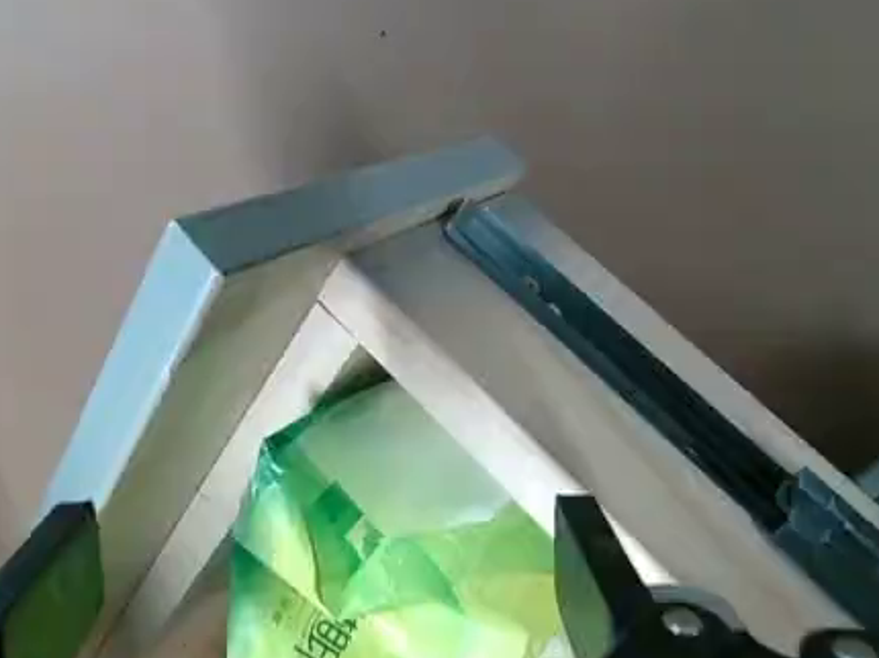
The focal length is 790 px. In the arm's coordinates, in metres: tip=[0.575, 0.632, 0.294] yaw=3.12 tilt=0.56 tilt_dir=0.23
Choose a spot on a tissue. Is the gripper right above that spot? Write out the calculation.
Tissue: pixel (377, 552)
Going straight down, the gripper lands at: (441, 412)
Gap right in the image ~ -0.004 m
Gap up in the image ~ -0.026 m
Image right, in the arm's axes = (cos(yaw), sin(yaw)) = (cos(3.12), sin(3.12)) = (-1.000, 0.022)
Image up, in the arm's axes = (-sin(yaw), cos(yaw)) = (-0.022, -1.000)
Move = gap right * image right + gap up * image up = -0.004 * (-1.000, 0.022) + (-0.026) * (-0.022, -1.000) = (0.005, 0.026) m
New position = tip + move = (0.575, 0.632) + (0.005, 0.026) = (0.580, 0.658) m
Length of the move = sqrt(0.005**2 + 0.026**2) = 0.026 m
Lined up (within 0.02 m)? 0.026 >= 0.02, so no
